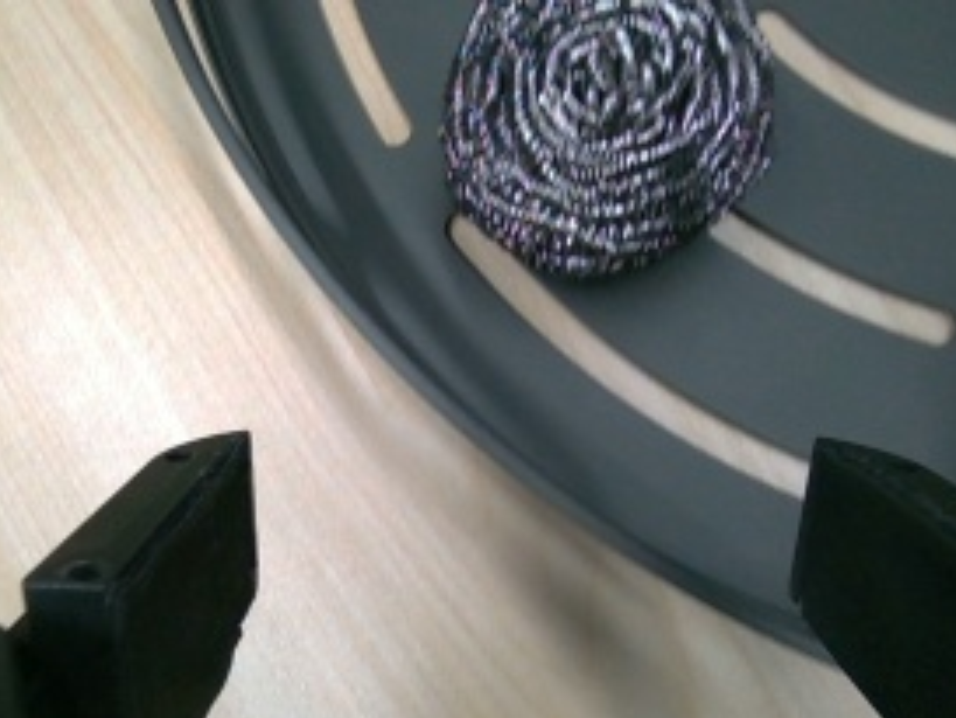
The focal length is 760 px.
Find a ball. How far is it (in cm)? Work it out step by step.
Position in the image: (607, 120)
Endpoints: (442, 140), (765, 140)
Apparent span = 765 - 442 = 323 px
Actual span ≈ 5.8 cm
Distance from the camera = focal length * actual span / apparent span = 760 * 5.8 / 323 = 13.6 cm
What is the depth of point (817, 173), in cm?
16.4
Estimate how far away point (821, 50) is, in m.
0.166
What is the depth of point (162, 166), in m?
0.177
